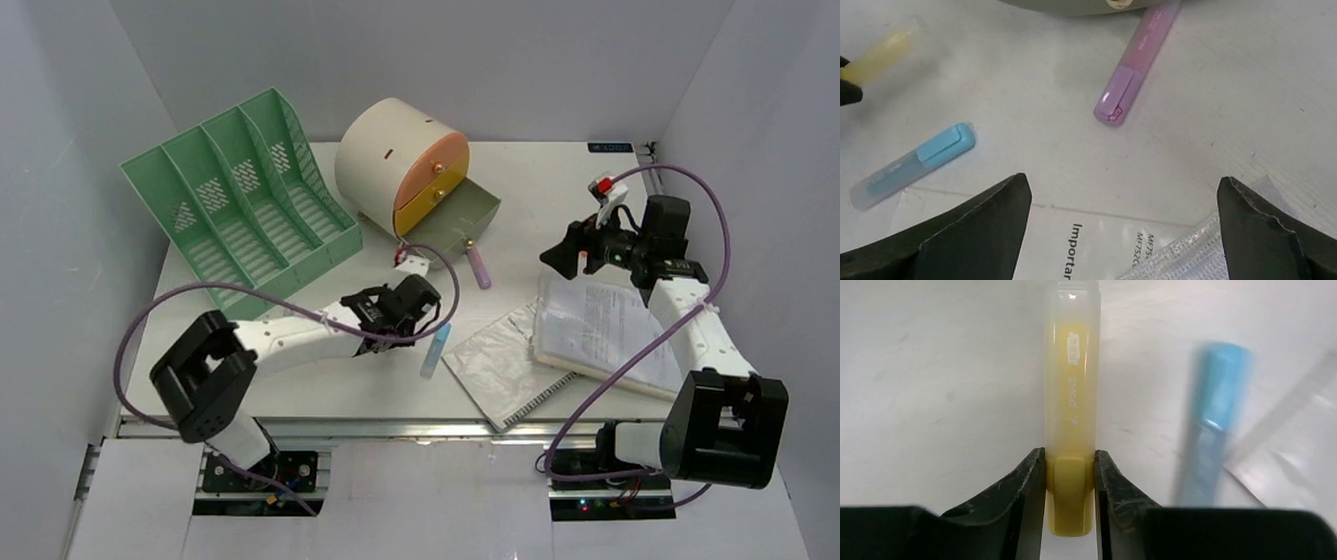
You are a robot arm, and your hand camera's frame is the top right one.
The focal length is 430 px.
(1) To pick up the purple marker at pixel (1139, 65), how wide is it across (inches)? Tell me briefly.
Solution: Somewhere near 0.9 inches.
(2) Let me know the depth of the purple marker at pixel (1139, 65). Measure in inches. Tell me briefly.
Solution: About 13.1 inches from the camera.
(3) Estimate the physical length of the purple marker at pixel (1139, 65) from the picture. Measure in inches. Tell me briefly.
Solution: close to 4.2 inches
